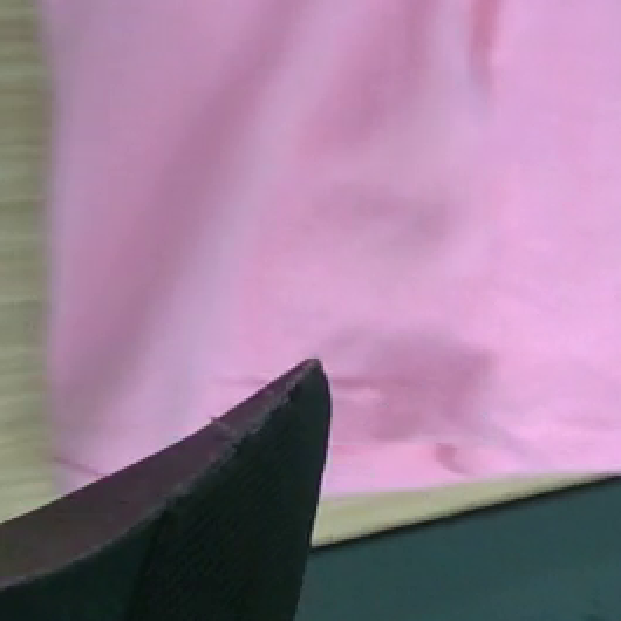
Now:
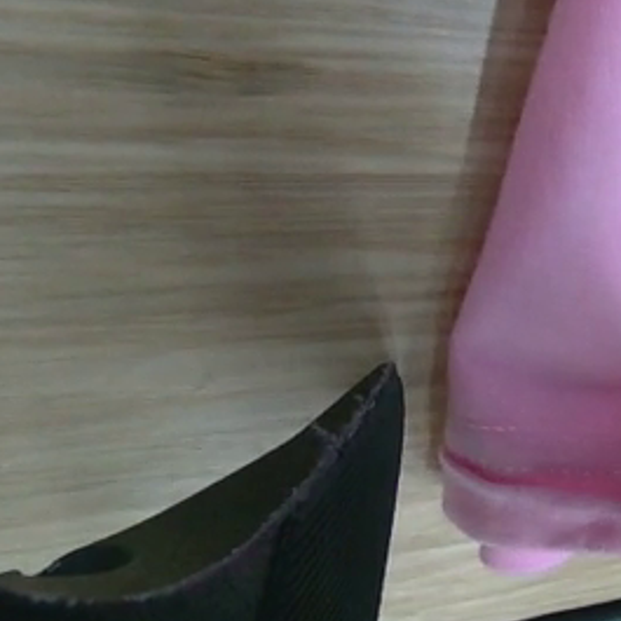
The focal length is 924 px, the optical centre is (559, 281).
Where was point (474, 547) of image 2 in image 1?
hidden
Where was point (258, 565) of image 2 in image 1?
on the gripper
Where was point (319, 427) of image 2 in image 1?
on the gripper
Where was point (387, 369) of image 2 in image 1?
on the gripper
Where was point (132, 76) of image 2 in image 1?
out of view
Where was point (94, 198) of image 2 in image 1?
out of view
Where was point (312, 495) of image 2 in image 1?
on the gripper
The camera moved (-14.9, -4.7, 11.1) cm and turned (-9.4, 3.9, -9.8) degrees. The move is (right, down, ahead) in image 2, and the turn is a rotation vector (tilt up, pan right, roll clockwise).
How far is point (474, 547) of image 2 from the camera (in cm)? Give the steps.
Match in image 1: hidden, so can't triangulate
Depth ~ 17.6 cm
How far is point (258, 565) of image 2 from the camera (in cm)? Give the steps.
Match in image 1: it moves with the camera, so can't triangulate
Depth ~ 7.4 cm
